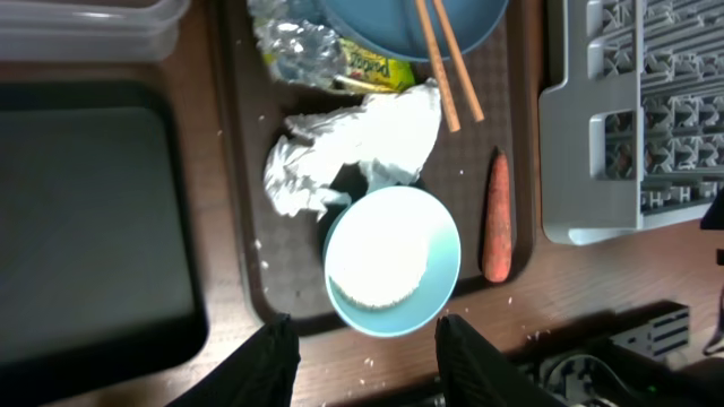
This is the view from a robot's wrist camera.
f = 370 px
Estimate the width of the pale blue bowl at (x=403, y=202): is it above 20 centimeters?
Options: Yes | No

No

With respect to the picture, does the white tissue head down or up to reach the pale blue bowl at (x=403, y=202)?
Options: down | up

down

